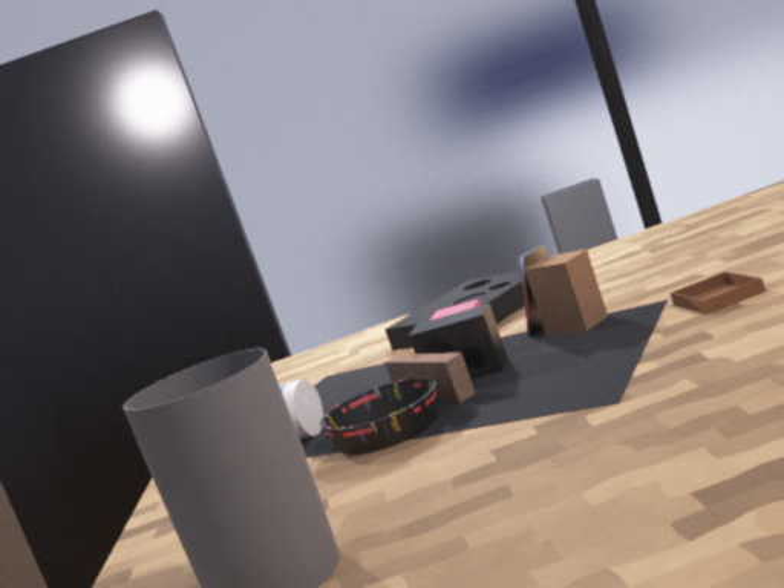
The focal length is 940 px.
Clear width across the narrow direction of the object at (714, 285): 6.4 centimeters
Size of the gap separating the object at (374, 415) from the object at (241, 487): 16.1 centimeters
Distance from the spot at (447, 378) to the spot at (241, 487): 35.7 centimeters
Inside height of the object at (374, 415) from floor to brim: 2.8 centimeters
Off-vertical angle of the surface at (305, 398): 0°
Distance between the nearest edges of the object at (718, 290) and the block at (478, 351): 18.9 centimeters
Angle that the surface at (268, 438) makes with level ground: 90°
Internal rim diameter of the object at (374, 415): 11.5 centimeters
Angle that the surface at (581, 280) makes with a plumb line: 0°
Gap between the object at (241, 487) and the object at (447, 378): 26.0 centimeters
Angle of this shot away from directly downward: 81°
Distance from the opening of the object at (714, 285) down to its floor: 1.3 centimeters
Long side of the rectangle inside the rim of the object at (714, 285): 7.2 centimeters
